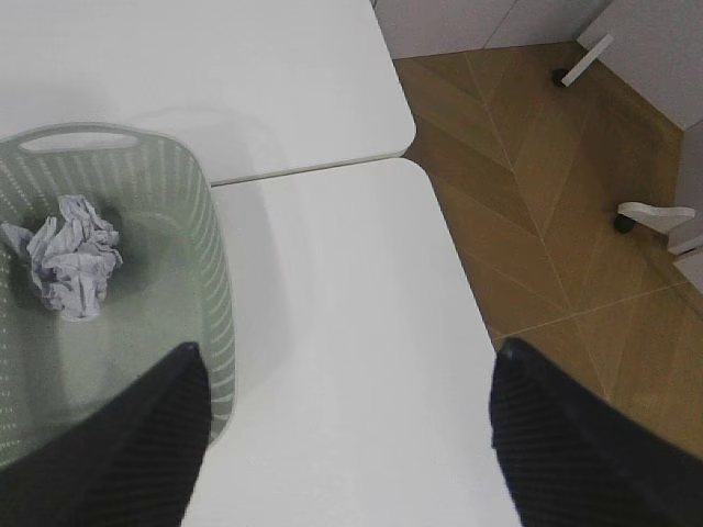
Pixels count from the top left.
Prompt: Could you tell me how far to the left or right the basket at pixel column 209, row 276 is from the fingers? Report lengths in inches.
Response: That's 3.9 in to the left.

